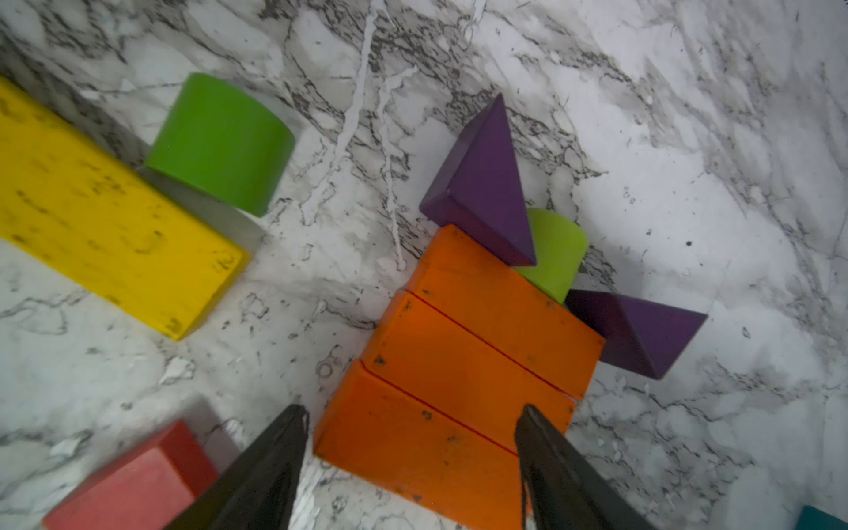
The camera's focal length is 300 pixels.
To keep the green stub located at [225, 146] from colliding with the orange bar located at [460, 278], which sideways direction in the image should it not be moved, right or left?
right
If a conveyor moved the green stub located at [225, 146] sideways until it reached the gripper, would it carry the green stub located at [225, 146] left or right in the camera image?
right
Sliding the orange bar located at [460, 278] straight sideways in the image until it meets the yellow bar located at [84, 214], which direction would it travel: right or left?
left
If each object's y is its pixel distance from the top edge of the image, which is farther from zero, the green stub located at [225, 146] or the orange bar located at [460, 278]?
the orange bar
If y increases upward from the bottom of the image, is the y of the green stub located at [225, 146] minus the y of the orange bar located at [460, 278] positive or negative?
positive
